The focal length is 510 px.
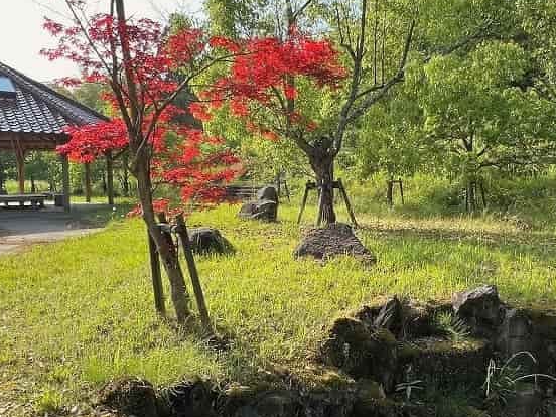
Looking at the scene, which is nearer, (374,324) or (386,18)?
(374,324)

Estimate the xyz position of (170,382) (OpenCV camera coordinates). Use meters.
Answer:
(-0.73, 1.22, 3.72)

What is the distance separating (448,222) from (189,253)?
25.4 ft

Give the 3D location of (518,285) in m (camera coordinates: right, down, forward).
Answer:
(2.71, 0.86, 5.48)

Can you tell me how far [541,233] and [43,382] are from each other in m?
8.75

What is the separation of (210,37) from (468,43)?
4.77 meters

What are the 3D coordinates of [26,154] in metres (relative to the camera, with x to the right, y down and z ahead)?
(-12.26, -2.70, 26.96)

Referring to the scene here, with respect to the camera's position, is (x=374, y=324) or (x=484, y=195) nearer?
(x=374, y=324)

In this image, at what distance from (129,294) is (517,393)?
4016 mm

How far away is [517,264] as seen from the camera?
6.43 m

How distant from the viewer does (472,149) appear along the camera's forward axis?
504 inches

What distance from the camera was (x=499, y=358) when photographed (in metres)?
4.66

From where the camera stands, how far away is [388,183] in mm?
15155

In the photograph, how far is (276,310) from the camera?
16.4ft

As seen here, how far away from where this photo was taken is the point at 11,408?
11.9 ft

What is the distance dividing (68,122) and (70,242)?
754 centimetres

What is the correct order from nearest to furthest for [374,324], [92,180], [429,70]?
[374,324] < [429,70] < [92,180]

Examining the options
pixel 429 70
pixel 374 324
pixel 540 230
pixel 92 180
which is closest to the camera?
pixel 374 324

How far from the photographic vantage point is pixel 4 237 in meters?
11.6

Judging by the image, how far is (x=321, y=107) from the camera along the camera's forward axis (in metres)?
10.2

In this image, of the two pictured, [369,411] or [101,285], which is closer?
[369,411]

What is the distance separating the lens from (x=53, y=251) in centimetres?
905

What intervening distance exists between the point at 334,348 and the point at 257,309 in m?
1.02
